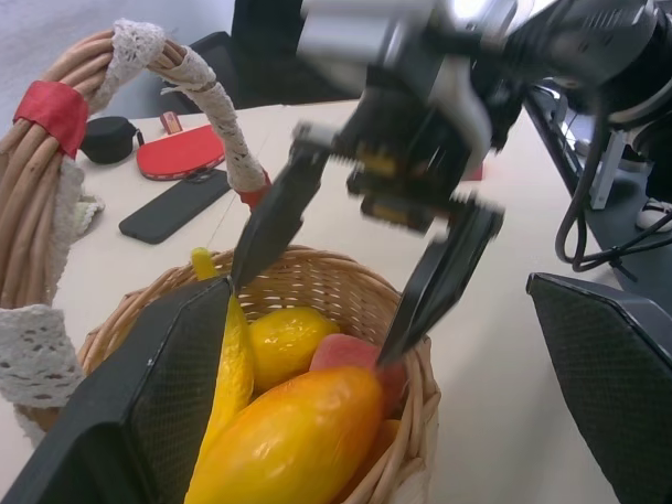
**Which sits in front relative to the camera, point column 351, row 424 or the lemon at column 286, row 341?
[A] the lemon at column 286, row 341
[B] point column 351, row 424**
B

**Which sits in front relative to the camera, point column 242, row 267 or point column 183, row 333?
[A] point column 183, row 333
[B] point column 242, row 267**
A

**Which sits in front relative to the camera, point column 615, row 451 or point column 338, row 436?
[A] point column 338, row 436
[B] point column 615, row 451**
B

